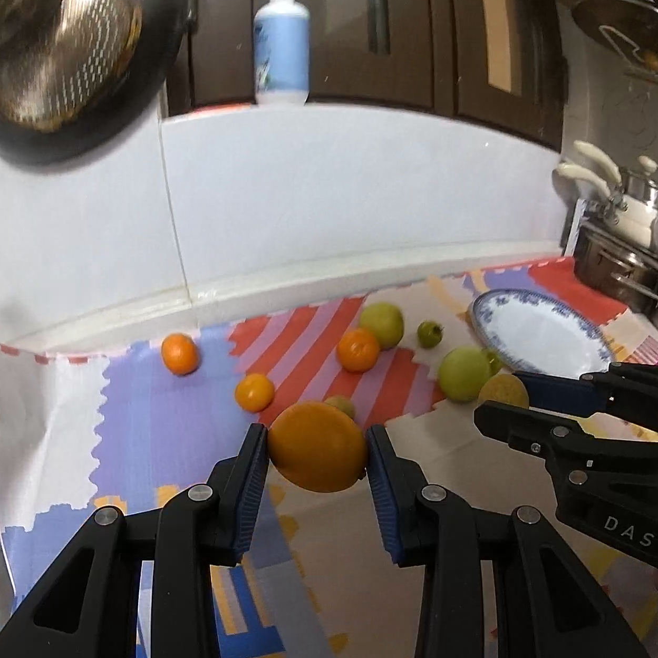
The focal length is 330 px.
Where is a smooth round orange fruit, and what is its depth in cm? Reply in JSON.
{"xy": [315, 445], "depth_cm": 10.0}
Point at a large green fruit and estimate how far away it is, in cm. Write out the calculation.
Location: (383, 319)
Opposite edges: (368, 306), (400, 338)
Span in pixels = √((400 - 368)² + (338 - 306)²) = 45 px
Real span ≈ 4.6 cm
Depth = focal length · real span / span in pixels = 330 · 4.6 / 45 = 33.7 cm
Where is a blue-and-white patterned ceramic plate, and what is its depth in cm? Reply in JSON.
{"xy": [535, 333], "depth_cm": 35.1}
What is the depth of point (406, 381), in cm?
29.8
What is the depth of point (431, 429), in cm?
25.2
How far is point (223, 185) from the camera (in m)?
0.289
